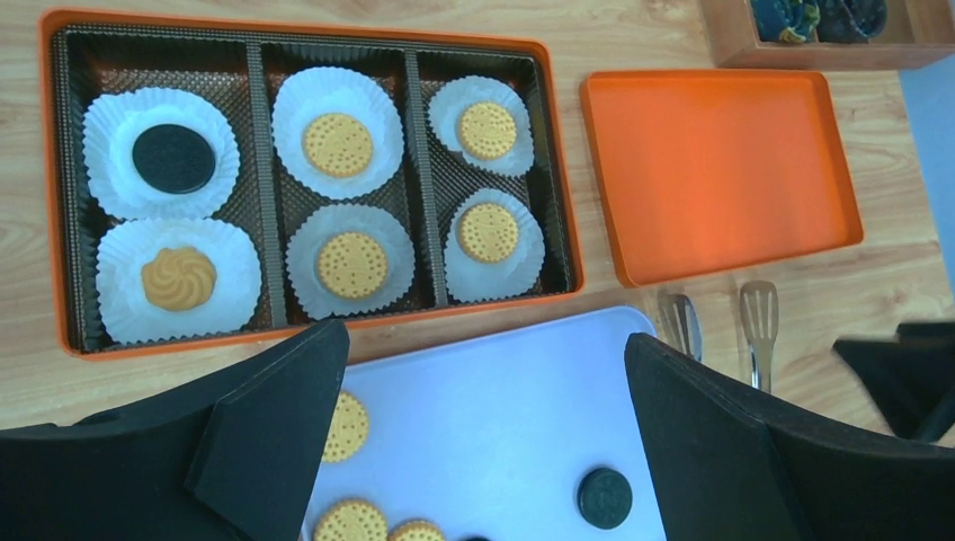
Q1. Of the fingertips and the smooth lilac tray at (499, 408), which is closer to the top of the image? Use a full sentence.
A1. The fingertips are nearer the top of the image than the smooth lilac tray at (499, 408).

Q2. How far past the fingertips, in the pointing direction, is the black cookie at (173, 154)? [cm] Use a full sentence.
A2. To be level with the black cookie at (173, 154), the gripper must still advance 17.8 cm.

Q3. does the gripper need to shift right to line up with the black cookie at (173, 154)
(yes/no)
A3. No.

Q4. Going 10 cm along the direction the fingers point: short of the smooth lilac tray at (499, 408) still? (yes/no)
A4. No.

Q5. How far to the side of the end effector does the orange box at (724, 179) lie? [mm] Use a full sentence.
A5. Measured sideways from the fingers, the position of the orange box at (724, 179) is 238 mm right.

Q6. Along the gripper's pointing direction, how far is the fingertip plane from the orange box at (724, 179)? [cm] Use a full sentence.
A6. Counting only the direction the gripper points, the orange box at (724, 179) is ahead of the jaw tips by 31.4 cm.

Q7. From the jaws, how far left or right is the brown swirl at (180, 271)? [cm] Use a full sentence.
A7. Measured left/right from the fingertips, the brown swirl at (180, 271) sits 19.6 cm left.

